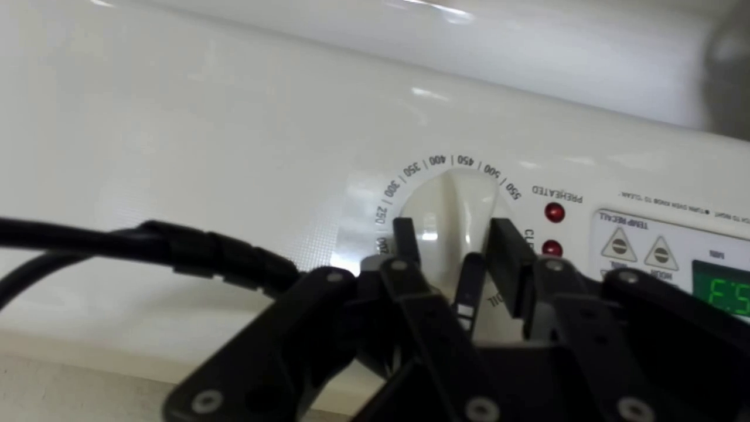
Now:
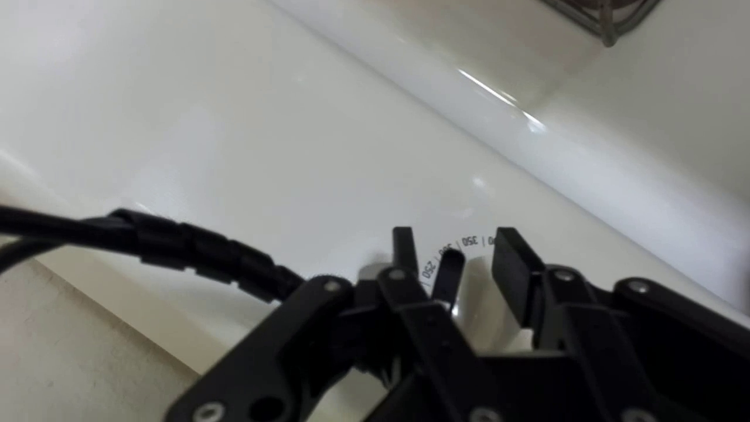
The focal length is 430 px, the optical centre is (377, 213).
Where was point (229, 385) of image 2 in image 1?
on the gripper
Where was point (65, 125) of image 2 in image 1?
out of view
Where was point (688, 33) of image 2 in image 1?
out of view
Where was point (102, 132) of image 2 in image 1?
out of view
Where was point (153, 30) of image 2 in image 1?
out of view
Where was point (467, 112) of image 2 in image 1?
[375, 28]
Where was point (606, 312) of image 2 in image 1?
on the gripper
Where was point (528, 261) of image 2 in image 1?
on the gripper
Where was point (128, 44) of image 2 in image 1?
out of view
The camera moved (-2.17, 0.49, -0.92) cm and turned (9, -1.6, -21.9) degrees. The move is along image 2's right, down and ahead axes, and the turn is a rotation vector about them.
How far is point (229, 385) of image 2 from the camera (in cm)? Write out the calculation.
In image 1: it moves with the camera, so can't triangulate
Depth by eye ≈ 8.4 cm
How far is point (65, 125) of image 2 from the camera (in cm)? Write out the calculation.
In image 1: out of view, so can't triangulate
Depth by eye ≈ 18.1 cm
